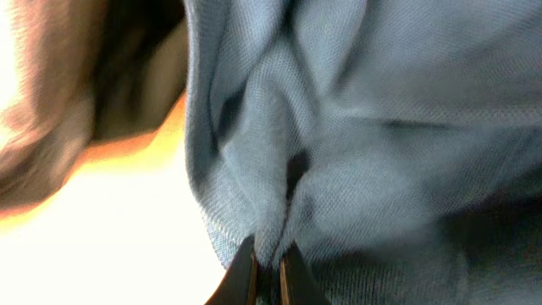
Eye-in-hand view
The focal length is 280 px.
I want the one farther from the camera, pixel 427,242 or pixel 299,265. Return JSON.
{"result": "pixel 427,242"}

